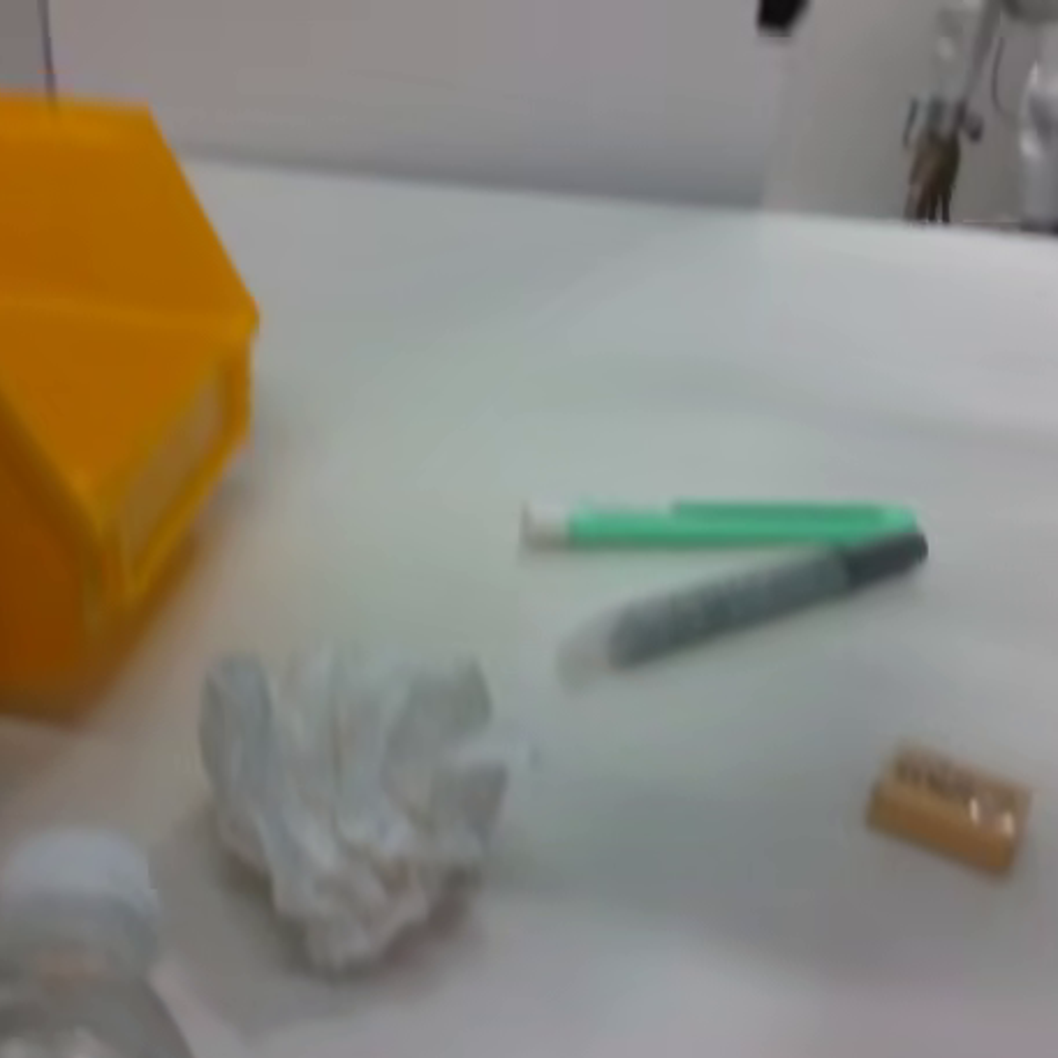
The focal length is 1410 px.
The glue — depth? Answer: approx. 411 millimeters
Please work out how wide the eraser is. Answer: approx. 22 millimeters
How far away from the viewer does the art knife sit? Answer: approx. 450 millimeters
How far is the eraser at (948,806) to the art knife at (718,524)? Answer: approx. 137 millimeters
